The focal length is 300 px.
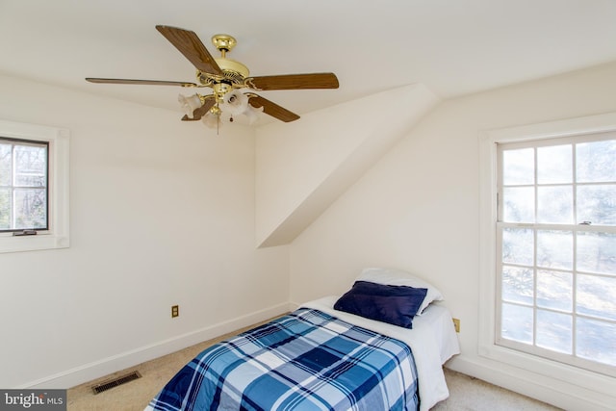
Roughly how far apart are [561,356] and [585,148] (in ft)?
4.77

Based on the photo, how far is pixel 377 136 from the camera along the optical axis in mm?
2529

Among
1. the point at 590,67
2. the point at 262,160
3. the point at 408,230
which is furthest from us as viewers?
the point at 262,160

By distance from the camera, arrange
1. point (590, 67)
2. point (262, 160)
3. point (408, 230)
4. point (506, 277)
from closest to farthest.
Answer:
point (590, 67) → point (506, 277) → point (408, 230) → point (262, 160)

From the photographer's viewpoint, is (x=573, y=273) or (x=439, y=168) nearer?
(x=573, y=273)

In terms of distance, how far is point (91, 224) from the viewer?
7.75 ft

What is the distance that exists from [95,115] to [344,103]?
204 cm

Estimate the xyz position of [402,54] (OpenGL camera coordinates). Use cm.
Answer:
(57, 91, -178)

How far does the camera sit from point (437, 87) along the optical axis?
2.24 metres

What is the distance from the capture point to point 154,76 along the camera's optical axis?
6.61ft

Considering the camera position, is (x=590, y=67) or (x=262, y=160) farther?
(x=262, y=160)

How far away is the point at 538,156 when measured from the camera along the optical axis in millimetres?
2207

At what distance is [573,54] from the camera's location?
5.78 feet

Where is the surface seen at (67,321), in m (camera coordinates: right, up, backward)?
(-1.83, -0.89, -2.26)

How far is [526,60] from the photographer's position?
1.83 meters

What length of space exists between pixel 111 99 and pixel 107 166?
0.54 m

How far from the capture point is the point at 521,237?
7.47ft

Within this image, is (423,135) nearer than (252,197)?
Yes

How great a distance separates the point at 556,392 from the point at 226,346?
2264 millimetres

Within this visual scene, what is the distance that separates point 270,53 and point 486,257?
215cm

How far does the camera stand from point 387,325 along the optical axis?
2.15 m

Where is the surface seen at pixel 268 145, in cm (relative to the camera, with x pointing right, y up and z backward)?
(-45, 68, -336)

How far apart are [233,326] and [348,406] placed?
216 centimetres
